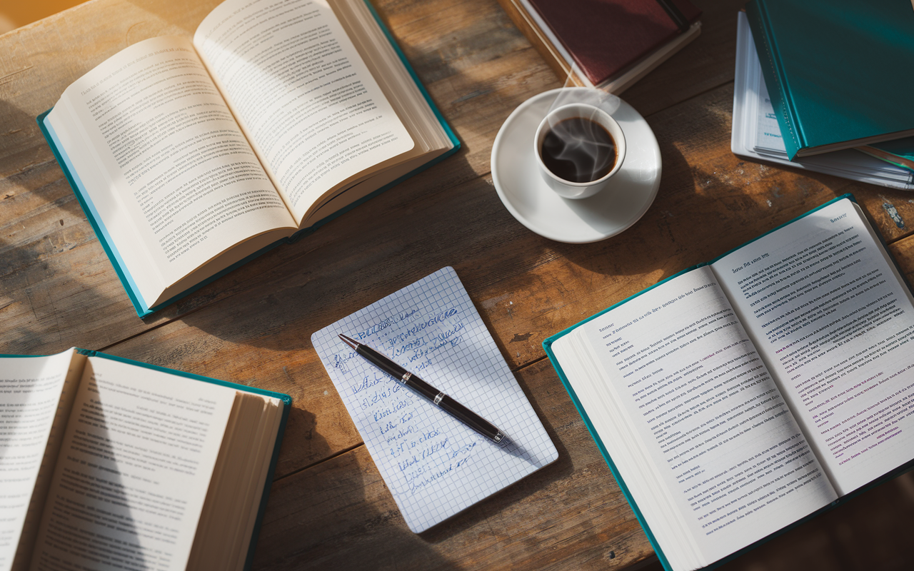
Question: what depth is the pen at [426, 391] at
(Unit: mm) Number only.
Answer: 444

Question: The white coffee cup at [595, 118] is how far from the camera? (Unit: mm) Number only.
Answer: 435

Question: If I drew a straight line from the grid paper notepad at [418, 426] to the white saucer at [565, 210], how long would it be? (Unit: mm) Number only.
Answer: 196

Question: dist the white coffee cup at [595, 118] to the book page at [163, 160]? (Unit: mm) Number only.
Answer: 317

Question: Determine whether the book page at [163, 160] is located at a distance greater than 1000 millimeters from the camera. (Y/N)
Answer: N

Question: the depth at the grid paper notepad at [418, 426]? (Unit: mm) Number only.
Answer: 445

Question: Quick one: depth of the white saucer at [565, 210]? (Unit: mm) Number only.
Answer: 451

Question: Estimate depth: point [165, 133]. (Unit: mm) Number only.
Answer: 438

